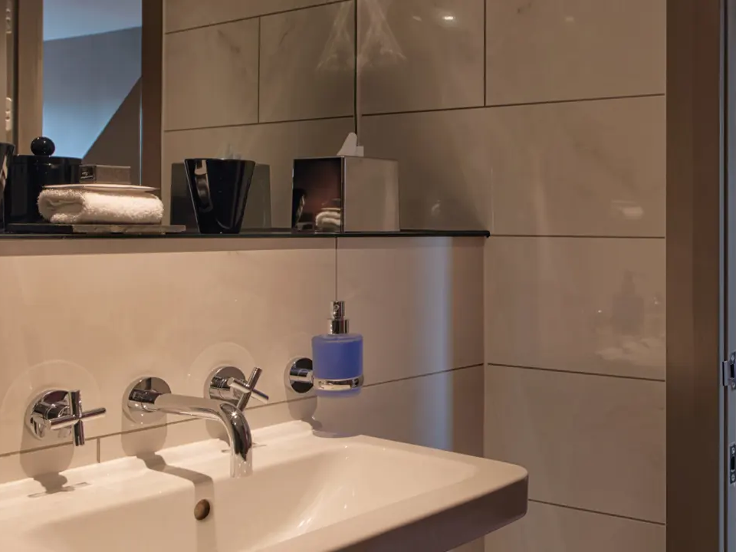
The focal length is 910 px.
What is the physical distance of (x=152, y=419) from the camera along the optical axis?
1327 mm

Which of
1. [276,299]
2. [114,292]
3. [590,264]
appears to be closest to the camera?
[114,292]

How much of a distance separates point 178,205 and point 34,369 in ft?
1.64

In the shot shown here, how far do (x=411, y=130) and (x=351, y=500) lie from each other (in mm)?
962

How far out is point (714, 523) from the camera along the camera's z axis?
1647mm

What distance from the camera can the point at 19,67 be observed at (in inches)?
54.4

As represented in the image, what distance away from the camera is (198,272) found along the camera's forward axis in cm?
140

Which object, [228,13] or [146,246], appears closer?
[146,246]

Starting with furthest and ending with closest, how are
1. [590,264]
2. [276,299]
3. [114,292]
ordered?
[590,264]
[276,299]
[114,292]

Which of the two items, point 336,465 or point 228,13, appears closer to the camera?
point 336,465

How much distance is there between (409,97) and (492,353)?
61cm

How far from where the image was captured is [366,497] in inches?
55.0

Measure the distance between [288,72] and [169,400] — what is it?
3.23 feet

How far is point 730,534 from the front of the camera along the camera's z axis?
1.68m

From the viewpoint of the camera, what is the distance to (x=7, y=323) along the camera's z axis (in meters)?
1.16

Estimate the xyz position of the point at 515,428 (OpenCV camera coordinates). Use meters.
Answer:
(0.32, 0.33, 1.93)

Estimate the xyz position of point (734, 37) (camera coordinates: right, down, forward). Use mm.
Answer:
(701, -456, 1698)

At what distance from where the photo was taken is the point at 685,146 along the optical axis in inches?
66.1

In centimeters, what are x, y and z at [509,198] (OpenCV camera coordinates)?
(30, -17, 192)

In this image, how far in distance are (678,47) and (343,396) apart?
910 mm

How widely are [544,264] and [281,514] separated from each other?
804 mm

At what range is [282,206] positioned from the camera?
1871 millimetres

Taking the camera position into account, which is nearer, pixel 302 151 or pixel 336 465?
pixel 336 465
